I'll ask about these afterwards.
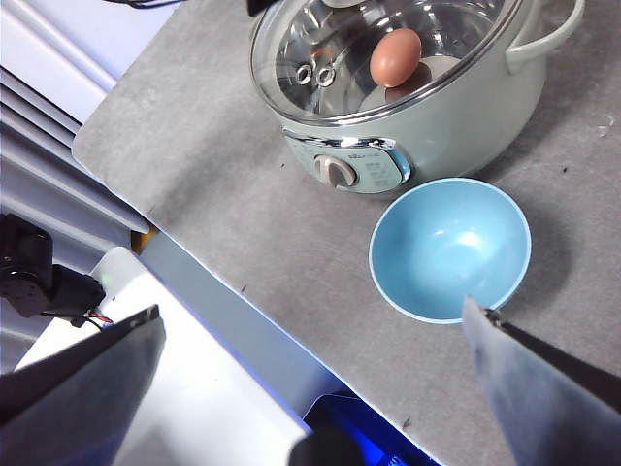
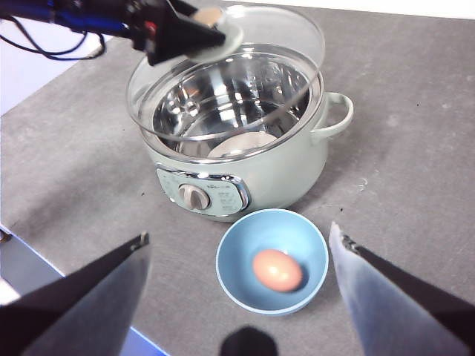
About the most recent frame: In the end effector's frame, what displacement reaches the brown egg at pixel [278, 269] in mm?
39 to the right, 152 down, 186 forward
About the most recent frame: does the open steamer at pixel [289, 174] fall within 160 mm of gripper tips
no
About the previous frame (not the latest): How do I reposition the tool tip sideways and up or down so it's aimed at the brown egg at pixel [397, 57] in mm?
73 to the right, 75 up
